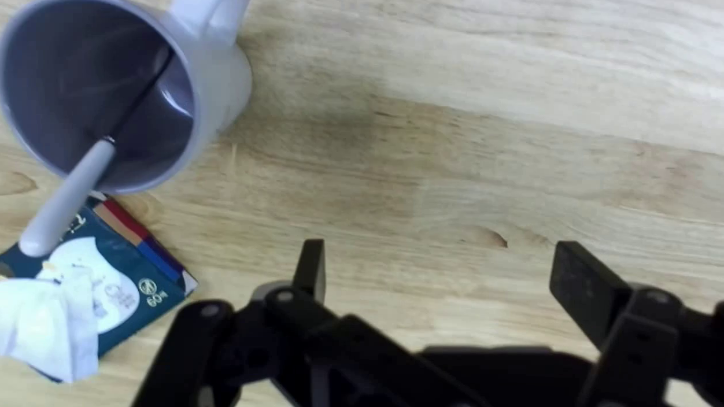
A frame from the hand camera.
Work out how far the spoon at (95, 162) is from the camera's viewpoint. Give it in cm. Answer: 19.2 centimetres
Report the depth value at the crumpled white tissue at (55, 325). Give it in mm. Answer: 333 millimetres
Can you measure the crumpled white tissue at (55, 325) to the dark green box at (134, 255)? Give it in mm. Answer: 90 millimetres
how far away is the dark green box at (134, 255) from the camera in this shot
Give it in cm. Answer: 32.1 centimetres
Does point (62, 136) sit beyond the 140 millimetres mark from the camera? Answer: Yes
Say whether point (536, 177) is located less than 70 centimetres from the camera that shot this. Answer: Yes
